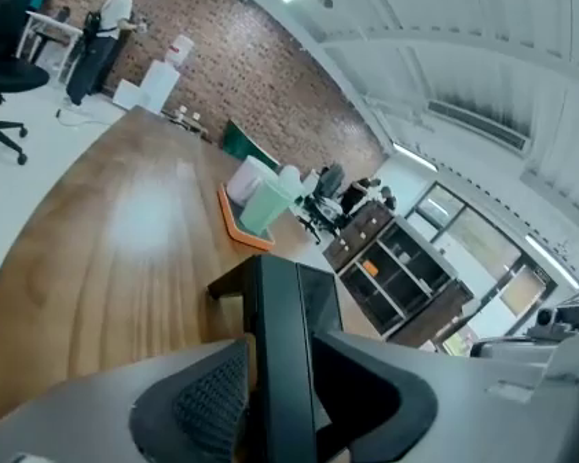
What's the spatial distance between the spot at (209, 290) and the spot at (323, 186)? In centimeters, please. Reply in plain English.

The spot at (209, 290) and the spot at (323, 186) are 273 cm apart.

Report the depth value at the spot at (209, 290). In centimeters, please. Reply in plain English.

Along the camera's viewing axis, the spot at (209, 290) is 21 cm out.

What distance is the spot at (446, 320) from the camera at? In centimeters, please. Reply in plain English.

From the lens, the spot at (446, 320) is about 135 cm away.

